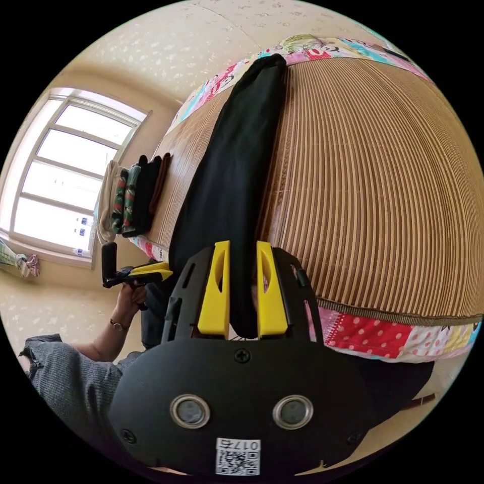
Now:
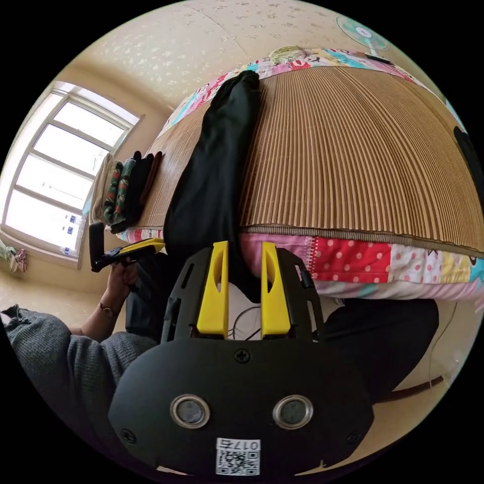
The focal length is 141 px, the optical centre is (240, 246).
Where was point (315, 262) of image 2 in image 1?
[336, 334]
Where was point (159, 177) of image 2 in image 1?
[168, 183]
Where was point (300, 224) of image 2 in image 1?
[329, 296]
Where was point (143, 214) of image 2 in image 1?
[153, 225]
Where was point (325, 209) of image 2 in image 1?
[361, 282]
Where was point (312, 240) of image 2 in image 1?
[338, 314]
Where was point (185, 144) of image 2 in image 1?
[194, 147]
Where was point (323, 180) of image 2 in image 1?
[366, 238]
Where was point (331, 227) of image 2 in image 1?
[362, 304]
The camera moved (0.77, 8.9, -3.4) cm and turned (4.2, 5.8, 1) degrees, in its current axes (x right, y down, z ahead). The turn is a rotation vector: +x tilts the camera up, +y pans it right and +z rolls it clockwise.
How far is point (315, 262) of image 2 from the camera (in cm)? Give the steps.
In image 1: (336, 334)
Lens distortion: too large to triangulate
Depth by eye ≈ 15.9 cm
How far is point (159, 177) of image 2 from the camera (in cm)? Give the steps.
In image 1: (168, 183)
Lens distortion: too large to triangulate
Depth by eye ≈ 48.5 cm
